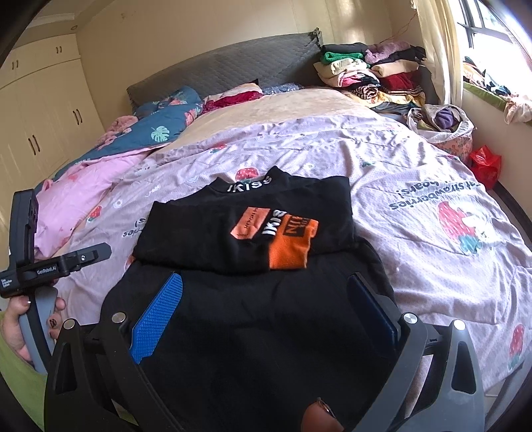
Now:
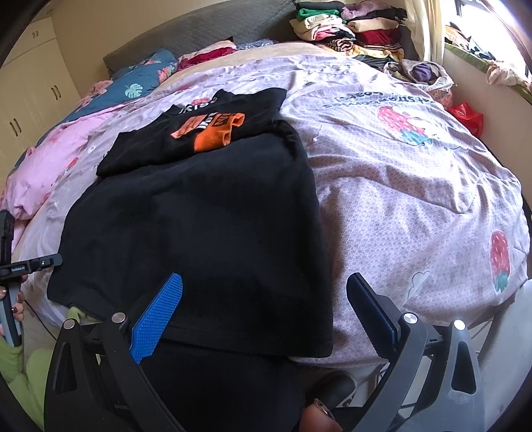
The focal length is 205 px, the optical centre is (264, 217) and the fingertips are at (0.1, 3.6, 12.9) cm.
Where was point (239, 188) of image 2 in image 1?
[338, 337]
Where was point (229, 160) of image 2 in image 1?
[317, 294]
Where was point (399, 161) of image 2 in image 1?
[460, 282]
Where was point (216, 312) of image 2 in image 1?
out of view
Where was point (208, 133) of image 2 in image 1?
[282, 246]
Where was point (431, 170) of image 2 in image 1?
[481, 284]
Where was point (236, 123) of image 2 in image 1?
[312, 234]
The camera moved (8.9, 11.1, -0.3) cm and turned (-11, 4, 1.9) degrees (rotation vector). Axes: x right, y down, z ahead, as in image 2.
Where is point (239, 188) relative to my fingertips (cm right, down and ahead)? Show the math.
In image 1: (338, 337)
Lens distortion: too large to triangulate
Depth ~ 20.0 cm
Right of the camera = (x - centre x) * depth / focal length = (239 - 264) * 20.0 / 205 = -2.4 cm
Down from the camera = (y - centre y) * depth / focal length = (188 - 217) * 20.0 / 205 = -2.8 cm
From the fingertips = (right, down, depth) - fingertips = (-2.4, -2.8, 20.0) - (0.1, 3.6, 12.9) = (-2.5, -6.4, 7.1) cm
Would closing now pinch that exact spot? no
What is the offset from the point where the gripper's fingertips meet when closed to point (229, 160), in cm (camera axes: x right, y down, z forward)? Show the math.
In image 1: (317, 294)
Lens distortion: too large to triangulate
Depth ~ 22.6 cm
Right of the camera ~ -4.0 cm
Down from the camera ~ -6.6 cm
From the fingertips = (right, down, depth) - fingertips = (-4.0, -6.6, 22.6) - (0.1, 3.6, 12.9) = (-4.1, -10.2, 9.7) cm
Would closing now pinch that exact spot? no
